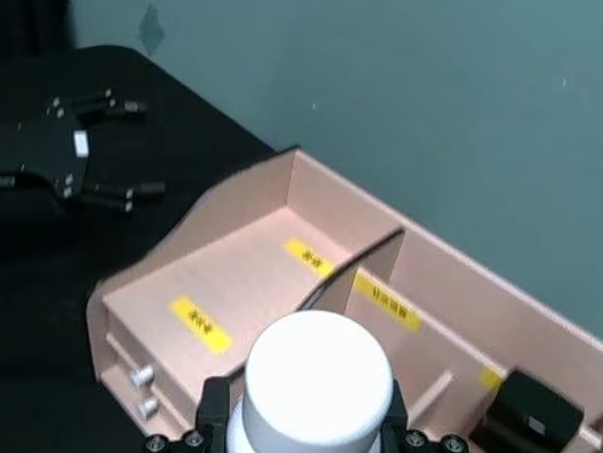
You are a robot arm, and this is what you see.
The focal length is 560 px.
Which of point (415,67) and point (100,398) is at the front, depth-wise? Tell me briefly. Going with point (100,398).
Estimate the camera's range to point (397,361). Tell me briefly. Estimated at 14.2 inches.
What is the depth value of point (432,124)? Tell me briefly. Its depth is about 20.6 inches.
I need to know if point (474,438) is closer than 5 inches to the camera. No
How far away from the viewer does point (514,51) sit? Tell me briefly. Depth: 17.4 inches.
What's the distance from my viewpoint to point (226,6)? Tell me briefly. 26.4 inches from the camera.
